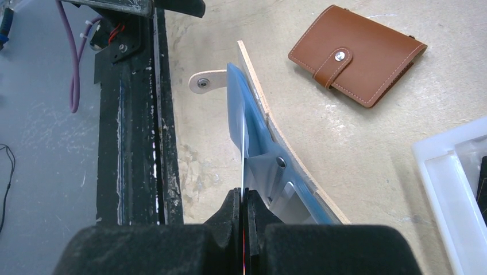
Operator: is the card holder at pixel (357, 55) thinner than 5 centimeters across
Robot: Nope
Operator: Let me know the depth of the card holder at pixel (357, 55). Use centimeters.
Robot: ~23.5 centimeters
